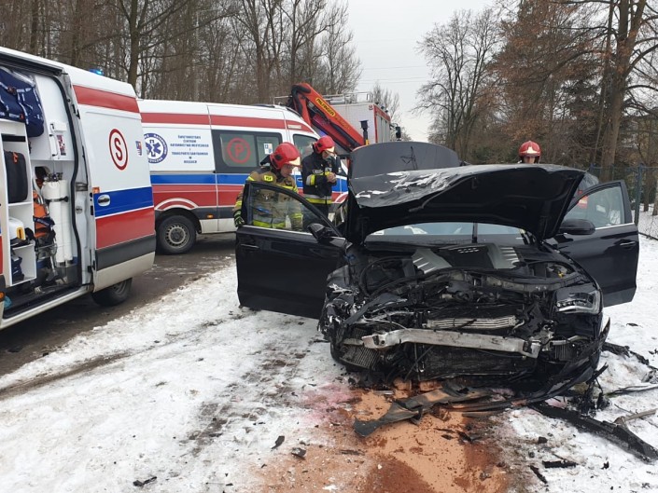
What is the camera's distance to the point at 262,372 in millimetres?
4175

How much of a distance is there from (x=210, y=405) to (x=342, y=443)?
1015 mm

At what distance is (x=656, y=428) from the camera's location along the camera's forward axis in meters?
3.14

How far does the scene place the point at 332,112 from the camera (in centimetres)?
1516

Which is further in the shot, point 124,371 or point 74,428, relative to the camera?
point 124,371

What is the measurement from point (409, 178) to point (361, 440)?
1.76m

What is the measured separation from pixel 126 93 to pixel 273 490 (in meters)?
4.95

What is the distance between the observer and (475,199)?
374 centimetres

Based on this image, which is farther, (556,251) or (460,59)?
(460,59)

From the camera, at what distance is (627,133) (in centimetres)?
1758

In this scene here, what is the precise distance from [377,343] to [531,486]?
47.1 inches

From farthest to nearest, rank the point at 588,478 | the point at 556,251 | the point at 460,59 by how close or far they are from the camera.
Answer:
the point at 460,59 → the point at 556,251 → the point at 588,478

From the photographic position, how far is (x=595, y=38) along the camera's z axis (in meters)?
14.9

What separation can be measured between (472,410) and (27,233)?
4062 millimetres

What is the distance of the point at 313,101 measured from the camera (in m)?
14.9

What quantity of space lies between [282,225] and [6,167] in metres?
2.35

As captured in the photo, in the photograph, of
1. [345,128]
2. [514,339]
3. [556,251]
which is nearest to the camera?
[514,339]

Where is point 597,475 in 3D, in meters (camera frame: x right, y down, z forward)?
(1.45, 1.24, 2.70)

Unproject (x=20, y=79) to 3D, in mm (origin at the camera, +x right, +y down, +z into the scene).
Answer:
(-2690, -1461, 4700)

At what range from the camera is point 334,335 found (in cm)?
357

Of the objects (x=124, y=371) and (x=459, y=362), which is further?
(x=124, y=371)

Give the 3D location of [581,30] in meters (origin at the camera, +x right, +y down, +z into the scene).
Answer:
(7.63, -6.56, 15.12)

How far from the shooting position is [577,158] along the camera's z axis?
1908 centimetres
